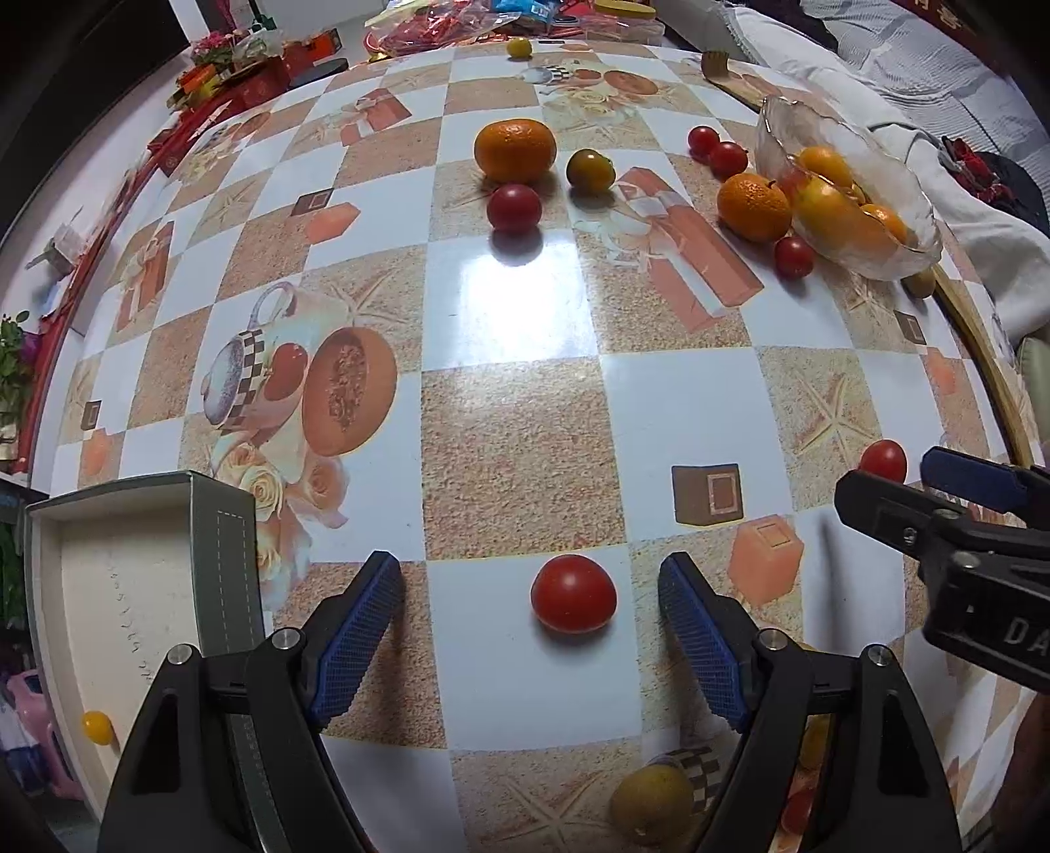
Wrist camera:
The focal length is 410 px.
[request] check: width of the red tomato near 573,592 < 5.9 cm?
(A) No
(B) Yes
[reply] B
